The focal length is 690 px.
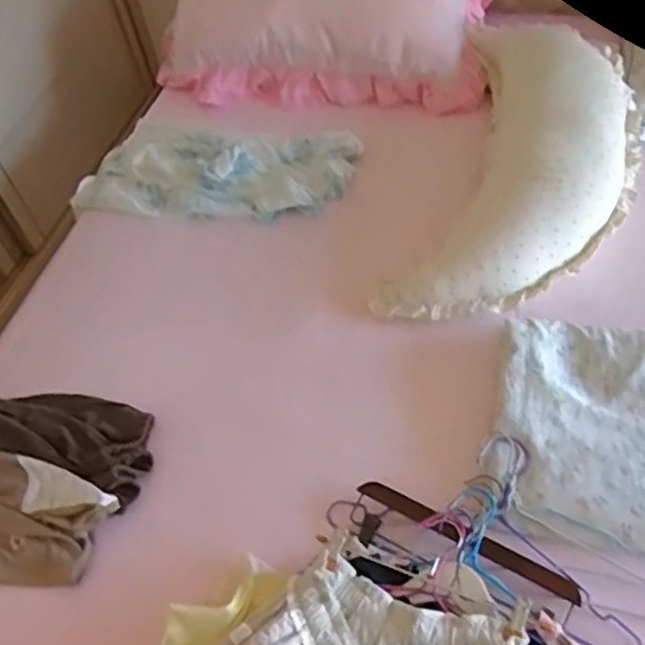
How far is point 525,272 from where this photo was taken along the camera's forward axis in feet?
3.547

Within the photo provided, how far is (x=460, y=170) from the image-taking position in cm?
131.8

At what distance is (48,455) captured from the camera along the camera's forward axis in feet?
3.473

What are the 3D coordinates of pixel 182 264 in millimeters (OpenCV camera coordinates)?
(-257, -105, 1311)

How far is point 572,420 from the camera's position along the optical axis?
3.090ft

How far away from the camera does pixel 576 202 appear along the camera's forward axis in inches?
42.81

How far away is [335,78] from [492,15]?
433 millimetres

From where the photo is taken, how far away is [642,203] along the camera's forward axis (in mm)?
1289

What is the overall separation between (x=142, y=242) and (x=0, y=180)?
0.746m

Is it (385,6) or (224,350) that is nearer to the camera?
(224,350)

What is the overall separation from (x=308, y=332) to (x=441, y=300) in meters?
0.228

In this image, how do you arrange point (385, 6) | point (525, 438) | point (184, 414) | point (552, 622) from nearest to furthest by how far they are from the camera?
point (552, 622)
point (525, 438)
point (184, 414)
point (385, 6)

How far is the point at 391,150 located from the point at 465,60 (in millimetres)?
276

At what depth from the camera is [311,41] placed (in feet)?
4.988

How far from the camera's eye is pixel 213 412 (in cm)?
107.8

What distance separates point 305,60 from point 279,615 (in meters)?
1.168

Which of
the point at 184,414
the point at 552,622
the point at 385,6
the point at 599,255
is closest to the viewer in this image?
the point at 552,622

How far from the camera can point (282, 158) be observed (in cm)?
142.4

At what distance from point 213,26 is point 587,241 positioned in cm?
98.4

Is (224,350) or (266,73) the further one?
(266,73)

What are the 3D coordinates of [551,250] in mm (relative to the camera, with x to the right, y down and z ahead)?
(363, -113, 1082)

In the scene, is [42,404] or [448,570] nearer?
[448,570]

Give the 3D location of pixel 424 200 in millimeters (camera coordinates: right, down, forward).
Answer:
(189, -223, 1280)
